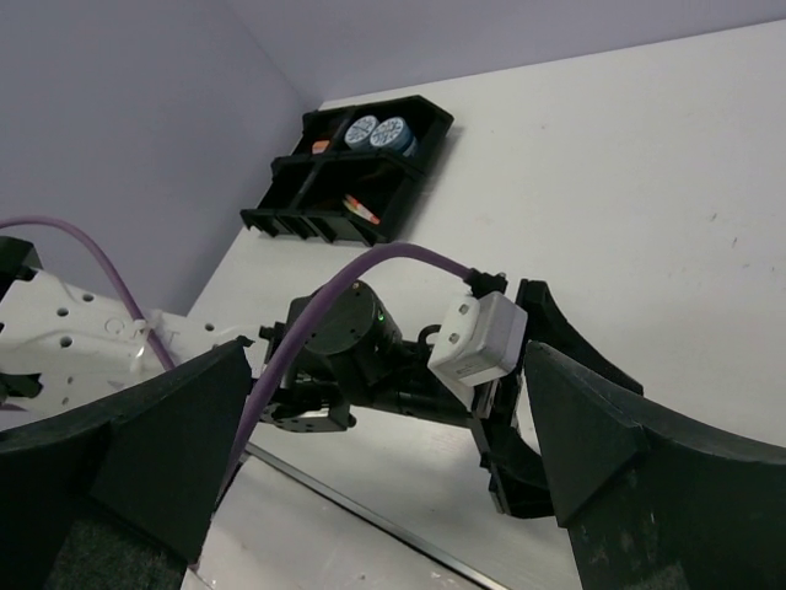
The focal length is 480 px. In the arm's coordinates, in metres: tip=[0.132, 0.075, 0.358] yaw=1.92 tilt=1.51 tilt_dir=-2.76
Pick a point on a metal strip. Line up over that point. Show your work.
Metal strip: pixel (413, 541)
Spot straight below the gripper: (616, 532)
Offset right in the picture ~ -0.189 m
Offset up in the picture ~ 0.007 m
Picture right, in the arm's axes = (cos(yaw), sin(yaw)) = (cos(1.92), sin(1.92)) = (-0.342, 0.940)
Picture up, in the arm's axes = (-sin(yaw), cos(yaw)) = (-0.940, -0.342)
Move = offset right * picture right + offset up * picture up = -0.189 * (-0.342, 0.940) + 0.007 * (-0.940, -0.342) = (0.058, -0.180) m
New position = tip + move = (0.132, 0.075) + (0.058, -0.180) = (0.190, -0.105) m
Distance to move = sqrt(0.058**2 + (-0.180)**2) = 0.189 m
Lined up already (within 0.02 m)? 0.189 >= 0.02, so no
